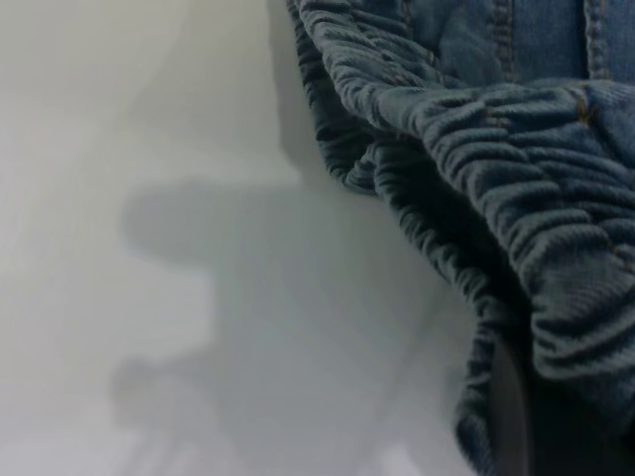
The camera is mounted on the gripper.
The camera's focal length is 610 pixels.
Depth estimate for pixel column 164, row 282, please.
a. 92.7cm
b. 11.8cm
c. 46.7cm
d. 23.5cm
d
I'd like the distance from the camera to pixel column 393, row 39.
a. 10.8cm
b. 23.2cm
b
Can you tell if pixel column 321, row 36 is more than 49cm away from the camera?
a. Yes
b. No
b
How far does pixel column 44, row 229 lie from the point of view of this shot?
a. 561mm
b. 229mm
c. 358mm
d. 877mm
b
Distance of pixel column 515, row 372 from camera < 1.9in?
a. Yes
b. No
b
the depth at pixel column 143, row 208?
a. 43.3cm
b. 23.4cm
b
